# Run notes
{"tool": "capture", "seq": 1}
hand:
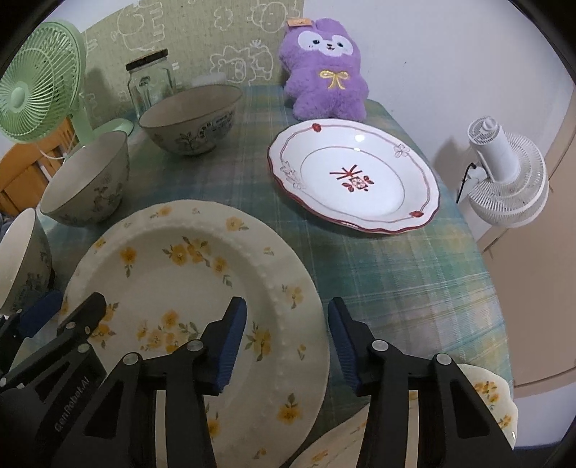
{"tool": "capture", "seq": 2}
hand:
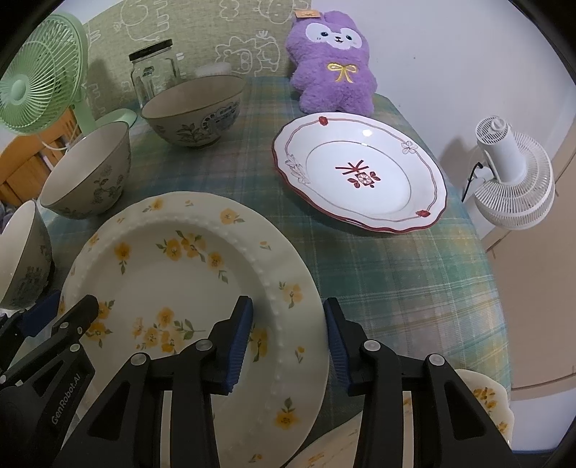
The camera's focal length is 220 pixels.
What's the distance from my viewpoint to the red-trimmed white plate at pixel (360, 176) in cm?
21.0cm
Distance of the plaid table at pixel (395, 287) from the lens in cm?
15.8cm
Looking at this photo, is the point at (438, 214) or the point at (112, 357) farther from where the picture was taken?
the point at (438, 214)
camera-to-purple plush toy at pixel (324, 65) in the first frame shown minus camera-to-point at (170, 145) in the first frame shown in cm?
4.6cm
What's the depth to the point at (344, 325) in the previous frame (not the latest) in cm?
9.6cm
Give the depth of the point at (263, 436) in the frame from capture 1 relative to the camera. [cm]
8.1cm
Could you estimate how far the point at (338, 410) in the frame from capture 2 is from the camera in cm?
11.3cm
